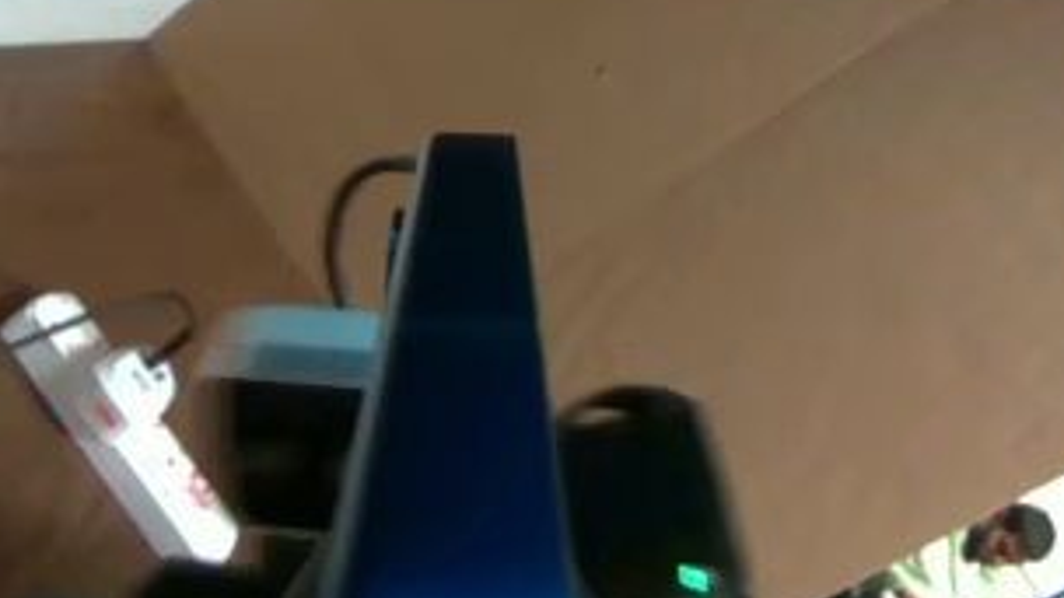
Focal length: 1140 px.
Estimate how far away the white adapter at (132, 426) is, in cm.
69.5
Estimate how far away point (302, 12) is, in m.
1.09
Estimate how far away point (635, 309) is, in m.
1.06
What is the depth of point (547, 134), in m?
1.05
